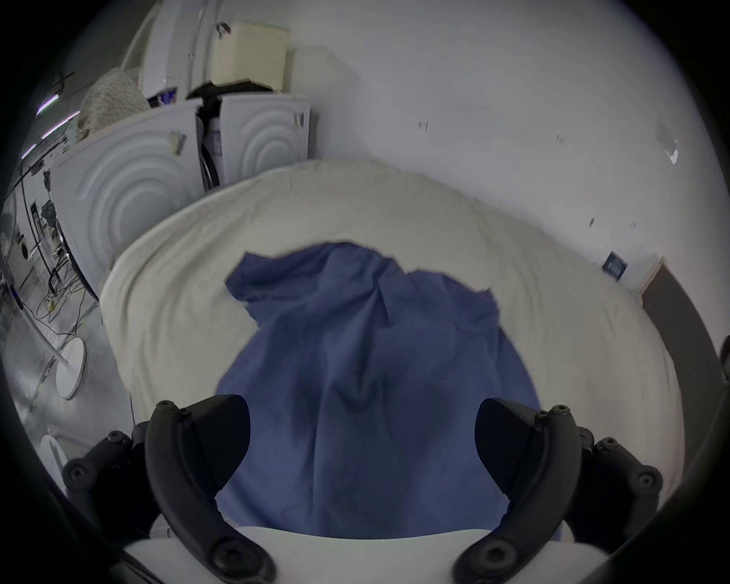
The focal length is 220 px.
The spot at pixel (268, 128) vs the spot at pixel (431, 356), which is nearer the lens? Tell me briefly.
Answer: It's the spot at pixel (431, 356).
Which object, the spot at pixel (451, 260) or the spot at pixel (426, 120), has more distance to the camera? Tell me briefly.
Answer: The more distant is the spot at pixel (426, 120).
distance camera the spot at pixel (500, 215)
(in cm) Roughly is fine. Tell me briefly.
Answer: The camera is 71 centimeters from the spot at pixel (500, 215).
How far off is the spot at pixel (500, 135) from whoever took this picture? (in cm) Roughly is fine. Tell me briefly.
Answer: Estimated at 68 centimeters.
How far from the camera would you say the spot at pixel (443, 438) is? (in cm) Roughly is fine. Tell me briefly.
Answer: 17 centimeters, roughly.
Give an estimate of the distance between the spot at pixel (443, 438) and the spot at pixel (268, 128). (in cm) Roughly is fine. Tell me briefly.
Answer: It comes to 115 centimeters.
